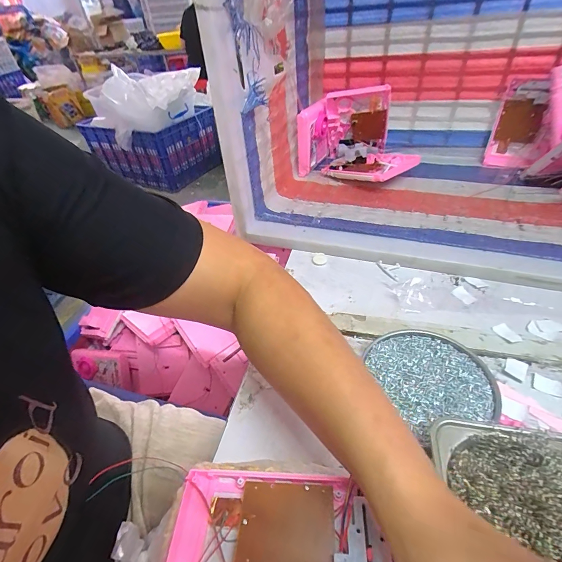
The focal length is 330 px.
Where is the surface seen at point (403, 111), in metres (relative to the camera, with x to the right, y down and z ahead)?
(0.277, -0.382, 0.741)

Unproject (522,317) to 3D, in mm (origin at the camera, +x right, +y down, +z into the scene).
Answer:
(308, 46, 420)

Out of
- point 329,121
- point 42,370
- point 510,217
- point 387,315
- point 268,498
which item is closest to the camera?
point 42,370

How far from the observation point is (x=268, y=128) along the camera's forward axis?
577 millimetres

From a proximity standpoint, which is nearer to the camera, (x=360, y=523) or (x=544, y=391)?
(x=360, y=523)

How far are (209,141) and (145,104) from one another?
1.668 feet

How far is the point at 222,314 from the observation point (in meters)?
0.30

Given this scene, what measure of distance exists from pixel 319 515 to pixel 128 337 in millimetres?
743

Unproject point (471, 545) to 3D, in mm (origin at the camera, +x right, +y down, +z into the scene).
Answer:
(95, 132, 164)

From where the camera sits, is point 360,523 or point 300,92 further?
point 300,92

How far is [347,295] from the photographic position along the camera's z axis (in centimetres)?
47.8

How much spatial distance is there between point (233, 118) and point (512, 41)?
0.58 meters

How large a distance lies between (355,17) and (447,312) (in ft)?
2.13

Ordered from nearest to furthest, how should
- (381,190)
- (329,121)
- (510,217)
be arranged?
(510,217) < (381,190) < (329,121)

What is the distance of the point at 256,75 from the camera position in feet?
1.64

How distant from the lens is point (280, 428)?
35.2 cm

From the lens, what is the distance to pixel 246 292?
28.0 cm

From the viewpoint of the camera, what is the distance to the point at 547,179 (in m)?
0.62

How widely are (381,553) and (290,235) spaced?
0.45 metres

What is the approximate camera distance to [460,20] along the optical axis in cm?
62.0

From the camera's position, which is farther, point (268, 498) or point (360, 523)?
point (268, 498)

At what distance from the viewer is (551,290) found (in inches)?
17.53

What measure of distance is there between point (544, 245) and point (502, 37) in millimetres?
428
